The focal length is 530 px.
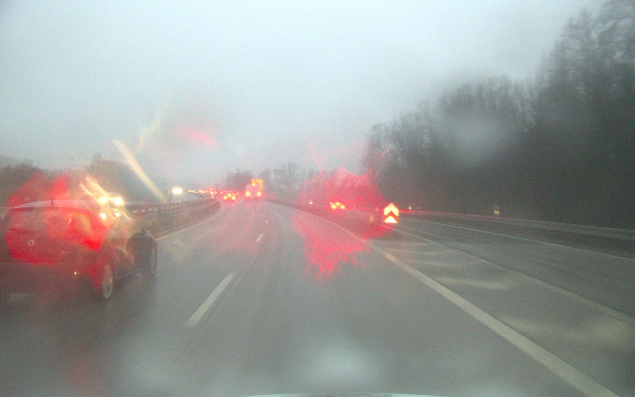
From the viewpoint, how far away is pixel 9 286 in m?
5.80

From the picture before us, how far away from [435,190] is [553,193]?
49.8ft

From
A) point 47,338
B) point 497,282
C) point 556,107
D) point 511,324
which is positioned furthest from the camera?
point 556,107

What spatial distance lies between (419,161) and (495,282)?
1191cm

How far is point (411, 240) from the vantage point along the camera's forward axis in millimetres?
21003

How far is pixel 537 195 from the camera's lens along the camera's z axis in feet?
108

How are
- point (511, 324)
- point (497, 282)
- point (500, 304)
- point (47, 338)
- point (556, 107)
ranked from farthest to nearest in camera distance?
1. point (556, 107)
2. point (497, 282)
3. point (500, 304)
4. point (511, 324)
5. point (47, 338)

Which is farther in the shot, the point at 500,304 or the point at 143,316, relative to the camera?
the point at 500,304

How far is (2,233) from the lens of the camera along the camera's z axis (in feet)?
19.5

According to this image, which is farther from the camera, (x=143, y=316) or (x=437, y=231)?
(x=437, y=231)

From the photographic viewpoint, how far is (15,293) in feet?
19.2

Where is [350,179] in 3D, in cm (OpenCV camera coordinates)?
(110, -60, 2123)

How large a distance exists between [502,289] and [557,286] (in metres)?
0.99

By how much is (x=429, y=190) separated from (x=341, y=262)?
173 inches

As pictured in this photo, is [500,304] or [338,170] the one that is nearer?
[500,304]

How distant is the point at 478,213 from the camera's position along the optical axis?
29.6 meters

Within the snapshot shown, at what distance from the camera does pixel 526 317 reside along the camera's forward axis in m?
6.69

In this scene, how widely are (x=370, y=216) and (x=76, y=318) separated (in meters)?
15.8

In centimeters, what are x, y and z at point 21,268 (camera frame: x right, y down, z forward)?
(-325, 75, 576)

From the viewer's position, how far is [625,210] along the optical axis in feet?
79.4

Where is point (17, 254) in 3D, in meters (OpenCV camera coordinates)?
(-3.38, 0.62, 5.93)

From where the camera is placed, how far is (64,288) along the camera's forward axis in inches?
251

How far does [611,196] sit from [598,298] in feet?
63.0
